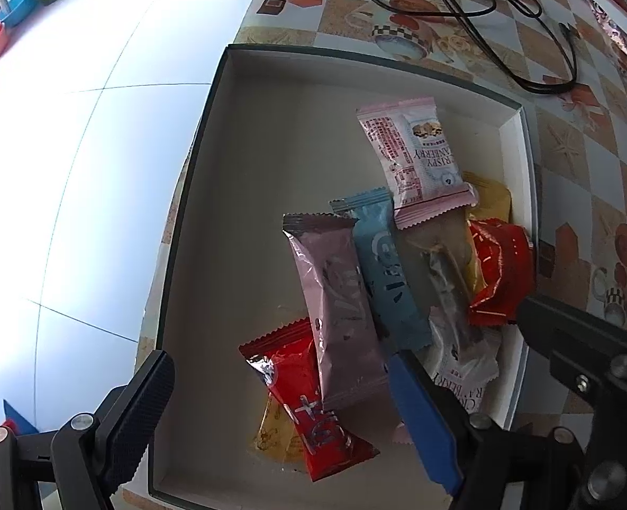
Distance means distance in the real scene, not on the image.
<question>What distance is there between pixel [269, 439] and pixel [196, 463]?</question>
<answer>6.0 centimeters</answer>
<question>So which is further, pixel [269, 439] or pixel [84, 270]?</question>
<answer>pixel [84, 270]</answer>
<question>Please report the distance between the lens and pixel [288, 73].</question>
<answer>19.8 centimeters</answer>
<question>Pixel [201, 137] is how far from pixel [288, 73]?</question>
<answer>8.1 centimeters</answer>
<question>In terms of distance from the camera, does pixel [312, 34] exceed pixel [196, 463]? Reply YES or NO.</question>
<answer>YES</answer>
<question>What's the camera's distance to pixel [466, 313]?</question>
<answer>16.4 centimeters</answer>
<question>camera to pixel [201, 137] distance pls</question>
<answer>16.6 centimeters</answer>
<question>Distance of pixel [84, 270] relative to pixel [466, 313]?</question>
<answer>90.8 centimeters</answer>
